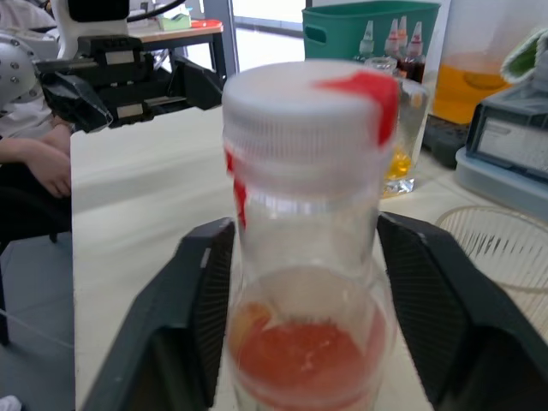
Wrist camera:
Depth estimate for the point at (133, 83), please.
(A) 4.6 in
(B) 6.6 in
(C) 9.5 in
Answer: (C)
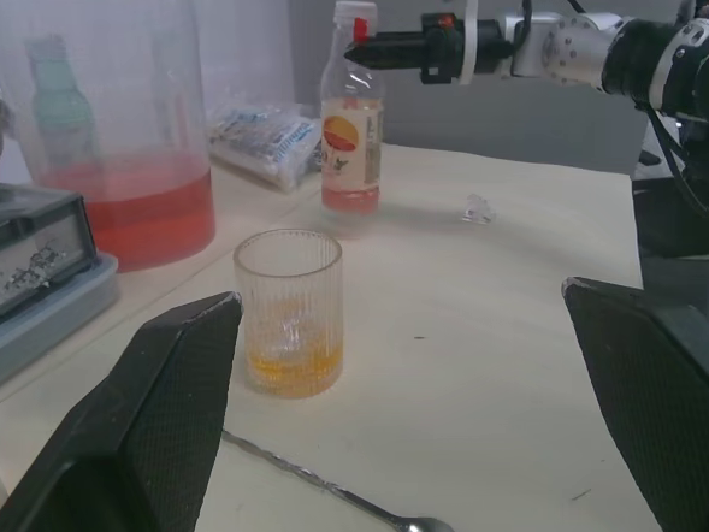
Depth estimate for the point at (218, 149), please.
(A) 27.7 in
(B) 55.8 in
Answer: (A)
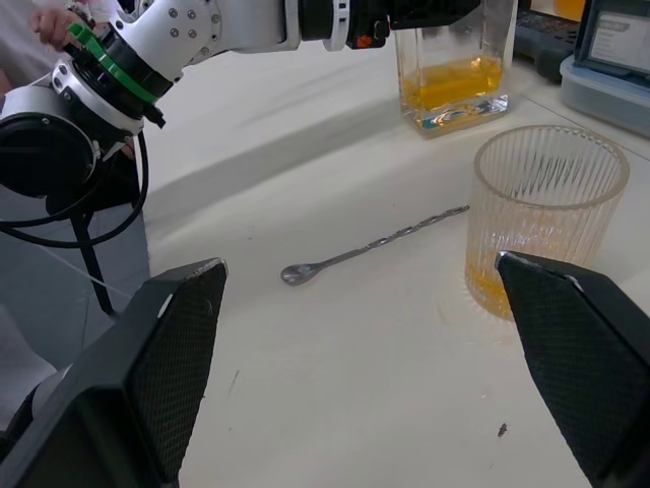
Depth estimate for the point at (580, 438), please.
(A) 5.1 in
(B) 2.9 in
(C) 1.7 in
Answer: (B)
